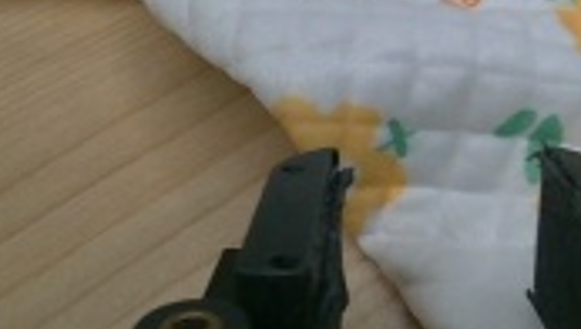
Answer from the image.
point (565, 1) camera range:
14.6 cm
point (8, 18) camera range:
17.7 cm
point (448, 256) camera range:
10.8 cm
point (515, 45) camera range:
12.5 cm
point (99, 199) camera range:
15.0 cm
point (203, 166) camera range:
15.0 cm
